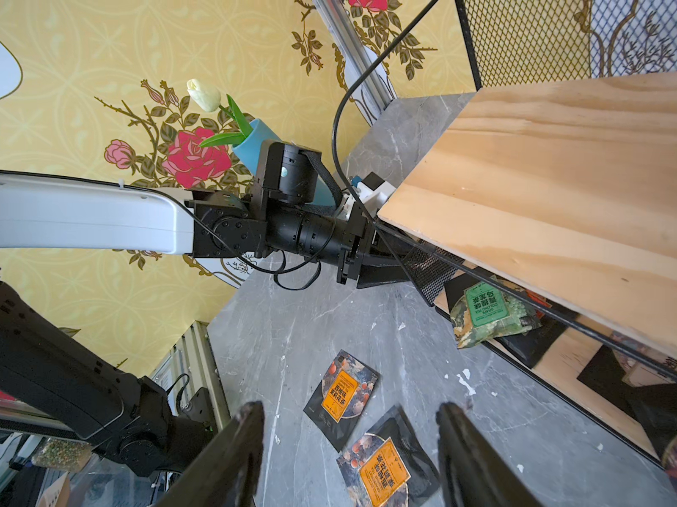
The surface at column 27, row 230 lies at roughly 23.3 centimetres from the camera.
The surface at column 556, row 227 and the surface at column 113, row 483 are 79.8 centimetres apart.
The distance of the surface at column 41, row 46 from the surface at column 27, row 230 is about 44.0 centimetres.
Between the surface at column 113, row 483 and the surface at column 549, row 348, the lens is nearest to the surface at column 549, row 348.
